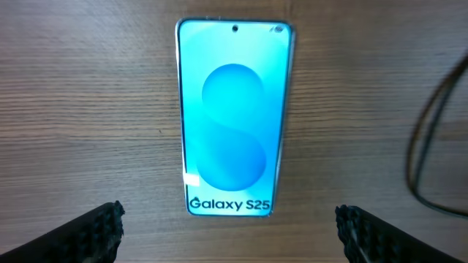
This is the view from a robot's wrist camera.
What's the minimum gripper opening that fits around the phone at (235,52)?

about 6.9 cm

